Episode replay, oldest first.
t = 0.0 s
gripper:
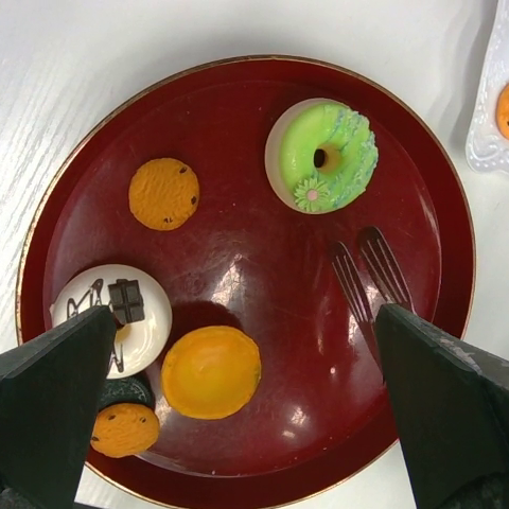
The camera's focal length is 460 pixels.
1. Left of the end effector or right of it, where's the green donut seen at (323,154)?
Right
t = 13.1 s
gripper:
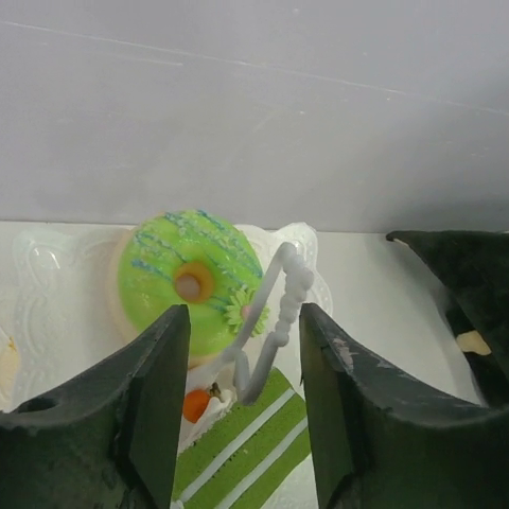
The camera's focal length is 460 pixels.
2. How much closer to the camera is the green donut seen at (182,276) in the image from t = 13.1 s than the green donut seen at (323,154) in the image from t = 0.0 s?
9.3 centimeters
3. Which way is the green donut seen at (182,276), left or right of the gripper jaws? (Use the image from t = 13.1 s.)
Left
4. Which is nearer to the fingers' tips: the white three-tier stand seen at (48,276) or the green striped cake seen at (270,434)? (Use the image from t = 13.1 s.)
The green striped cake
